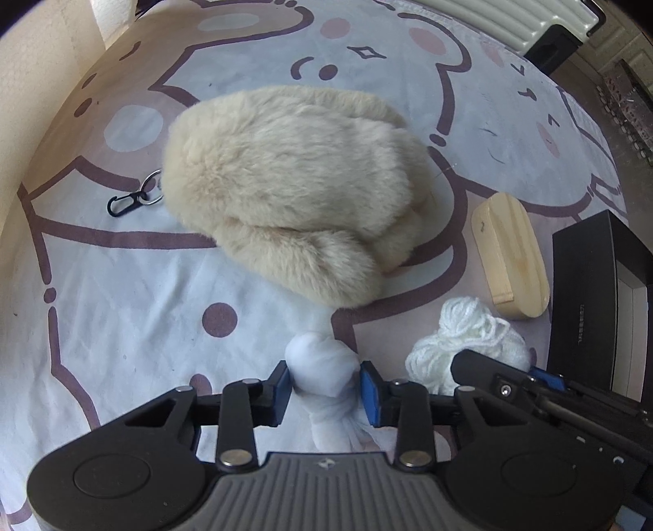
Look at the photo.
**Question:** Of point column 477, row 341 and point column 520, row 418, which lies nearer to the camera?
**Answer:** point column 520, row 418

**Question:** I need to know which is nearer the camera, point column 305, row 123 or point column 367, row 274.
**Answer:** point column 305, row 123

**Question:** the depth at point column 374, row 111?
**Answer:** 137 millimetres

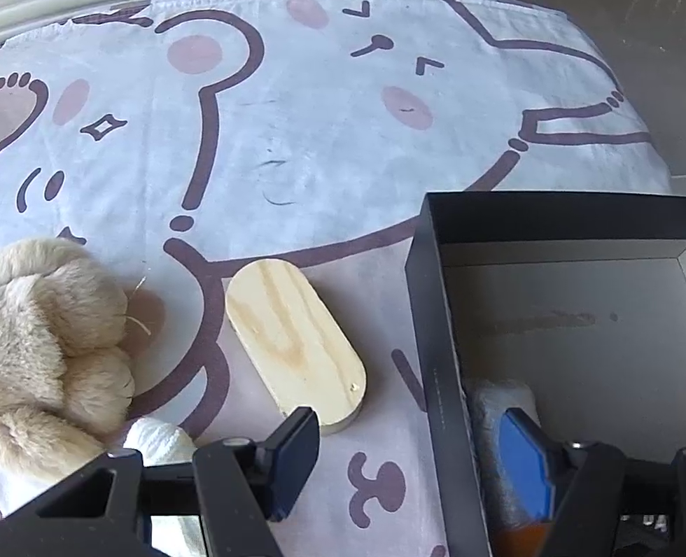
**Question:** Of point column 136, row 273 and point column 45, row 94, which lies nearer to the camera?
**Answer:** point column 136, row 273

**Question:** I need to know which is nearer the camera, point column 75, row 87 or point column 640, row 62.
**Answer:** point column 75, row 87

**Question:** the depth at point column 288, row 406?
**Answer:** 235 millimetres

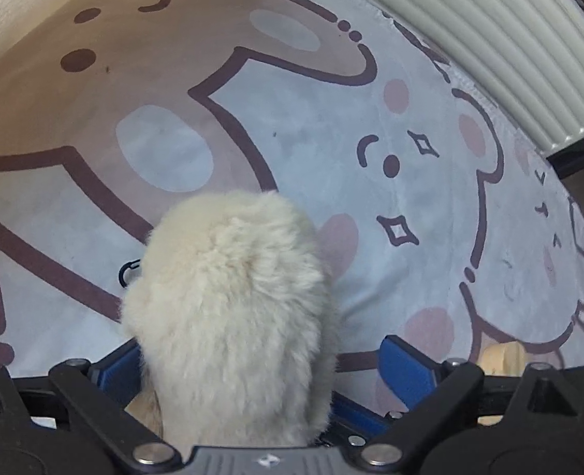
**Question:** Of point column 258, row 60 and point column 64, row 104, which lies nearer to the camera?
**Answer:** point column 64, row 104

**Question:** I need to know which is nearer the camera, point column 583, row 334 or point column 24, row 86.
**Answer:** point column 24, row 86

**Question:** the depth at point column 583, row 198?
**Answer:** 1019 millimetres

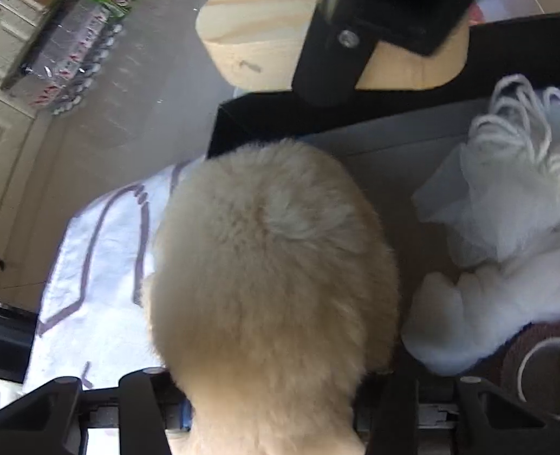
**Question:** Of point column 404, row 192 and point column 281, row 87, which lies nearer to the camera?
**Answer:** point column 281, row 87

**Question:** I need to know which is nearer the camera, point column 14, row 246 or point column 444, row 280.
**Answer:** point column 444, row 280

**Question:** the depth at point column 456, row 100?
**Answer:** 173 millimetres

